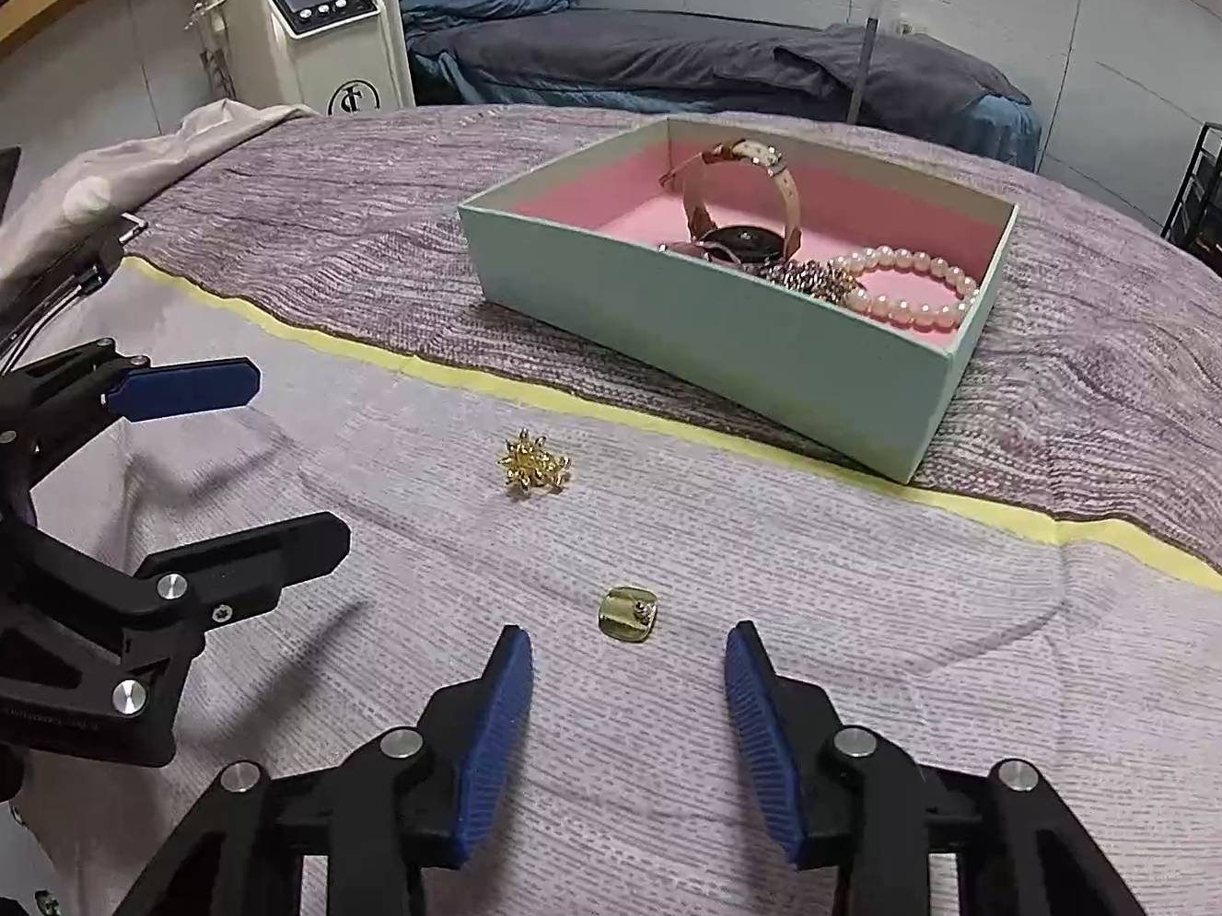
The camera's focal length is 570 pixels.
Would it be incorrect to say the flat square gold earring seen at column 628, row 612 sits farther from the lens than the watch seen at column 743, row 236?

yes

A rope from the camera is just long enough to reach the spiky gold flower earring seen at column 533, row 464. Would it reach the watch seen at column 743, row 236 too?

no

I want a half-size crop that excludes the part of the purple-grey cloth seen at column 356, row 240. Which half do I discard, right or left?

left

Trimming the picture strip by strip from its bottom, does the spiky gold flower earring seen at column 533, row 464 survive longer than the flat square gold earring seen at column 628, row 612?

yes

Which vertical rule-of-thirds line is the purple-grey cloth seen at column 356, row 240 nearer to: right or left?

left

